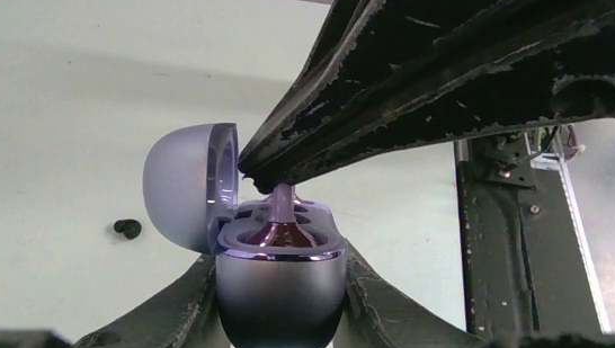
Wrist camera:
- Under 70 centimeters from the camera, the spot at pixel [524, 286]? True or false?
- true
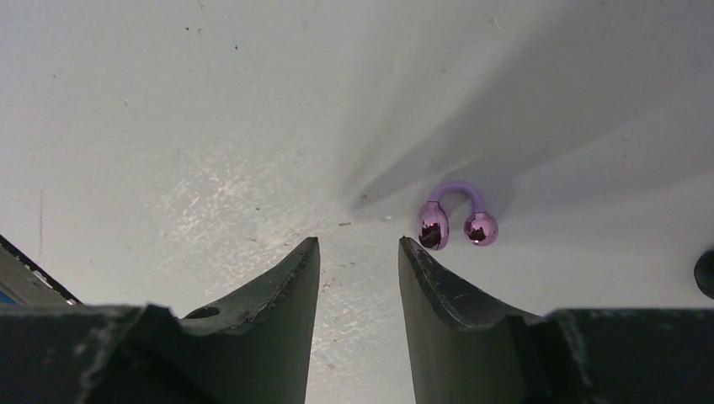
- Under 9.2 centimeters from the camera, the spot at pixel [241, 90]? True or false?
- false
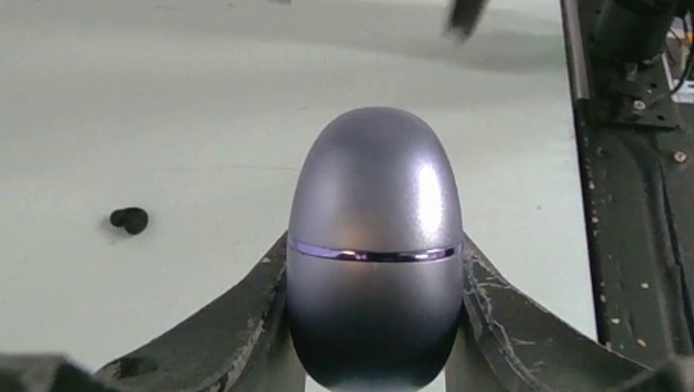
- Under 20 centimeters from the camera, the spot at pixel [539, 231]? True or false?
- false
